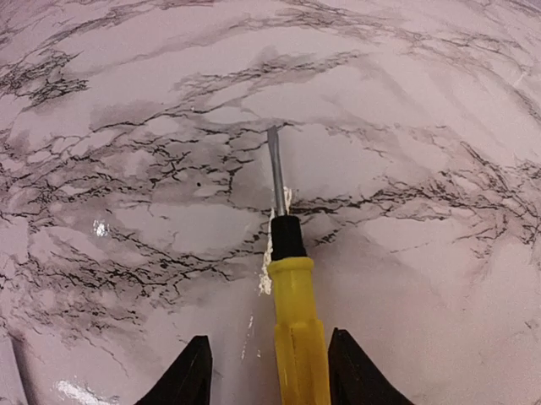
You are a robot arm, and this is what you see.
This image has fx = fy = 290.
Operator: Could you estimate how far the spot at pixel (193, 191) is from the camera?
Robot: around 14.1 cm
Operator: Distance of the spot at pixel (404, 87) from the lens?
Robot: around 16.3 cm
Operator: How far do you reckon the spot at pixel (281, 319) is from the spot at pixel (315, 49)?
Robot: around 16.7 cm
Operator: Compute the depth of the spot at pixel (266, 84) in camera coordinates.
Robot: around 16.5 cm
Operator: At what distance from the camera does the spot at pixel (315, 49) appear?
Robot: around 17.7 cm
